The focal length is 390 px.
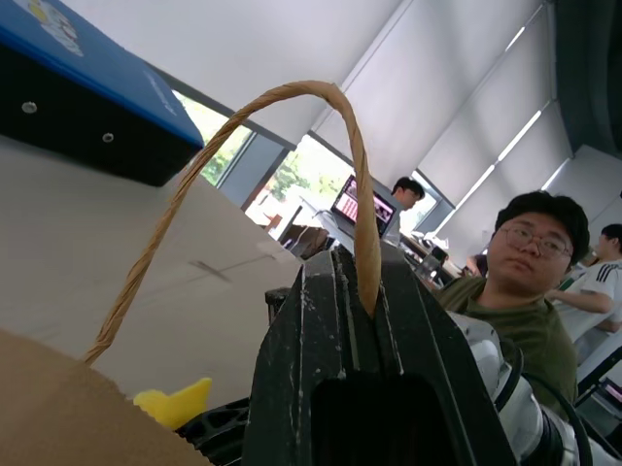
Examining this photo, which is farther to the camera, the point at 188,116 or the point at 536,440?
the point at 188,116

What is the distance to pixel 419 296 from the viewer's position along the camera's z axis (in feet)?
0.219

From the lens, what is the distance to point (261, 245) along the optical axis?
27.38 inches

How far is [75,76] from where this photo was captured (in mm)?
386

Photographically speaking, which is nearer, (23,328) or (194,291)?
(23,328)

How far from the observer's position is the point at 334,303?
6.6cm

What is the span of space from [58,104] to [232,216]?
0.357m

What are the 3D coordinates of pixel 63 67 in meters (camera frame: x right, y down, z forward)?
(-0.245, -0.166, 0.376)

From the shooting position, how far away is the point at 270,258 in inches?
26.26

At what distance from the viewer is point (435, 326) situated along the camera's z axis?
6.3cm

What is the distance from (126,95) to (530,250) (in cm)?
87.0

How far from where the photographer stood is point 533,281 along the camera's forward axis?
88.8 cm

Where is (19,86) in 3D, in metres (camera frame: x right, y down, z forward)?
(-0.283, -0.144, 0.368)

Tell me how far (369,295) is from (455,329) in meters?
0.015

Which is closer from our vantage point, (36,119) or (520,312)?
(36,119)

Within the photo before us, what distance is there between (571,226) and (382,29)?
116.4 cm

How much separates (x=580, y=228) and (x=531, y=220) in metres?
0.105

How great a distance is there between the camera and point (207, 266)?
1.628 ft

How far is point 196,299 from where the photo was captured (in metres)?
0.419

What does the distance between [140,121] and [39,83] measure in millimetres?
111

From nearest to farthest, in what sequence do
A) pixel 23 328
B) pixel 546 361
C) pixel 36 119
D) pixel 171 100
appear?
pixel 23 328, pixel 36 119, pixel 171 100, pixel 546 361

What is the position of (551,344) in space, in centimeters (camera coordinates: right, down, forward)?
(53.1, 24.4, 83.5)

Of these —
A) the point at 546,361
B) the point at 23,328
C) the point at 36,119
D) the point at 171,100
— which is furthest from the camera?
the point at 546,361
